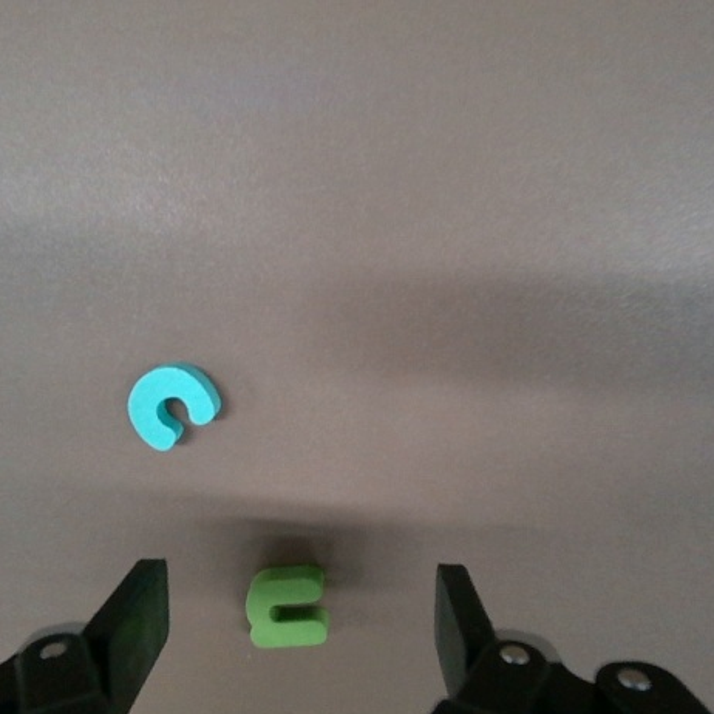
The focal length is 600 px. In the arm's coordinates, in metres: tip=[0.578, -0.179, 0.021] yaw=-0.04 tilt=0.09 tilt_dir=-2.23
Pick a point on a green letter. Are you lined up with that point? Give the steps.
Green letter: at (291, 603)
Spot straight below the gripper: (308, 567)
Gap right in the picture ≈ -0.006 m
Gap up in the picture ≈ -0.015 m
Picture right, in the arm's axes = (cos(yaw), sin(yaw)) = (cos(-0.04), sin(-0.04)) = (0.999, -0.040)
Picture up, in the arm's axes = (-sin(yaw), cos(yaw)) = (0.040, 0.999)
Move = gap right * picture right + gap up * picture up = -0.006 * (0.999, -0.040) + (-0.015) * (0.040, 0.999) = (-0.007, -0.015) m
Target = tip + move = (0.578, -0.179) + (-0.007, -0.015) = (0.571, -0.194) m
Length of the move = sqrt((-0.007)^2 + (-0.015)^2) = 0.017 m
Lined up (within 0.02 m)? 0.017 < 0.02, so yes
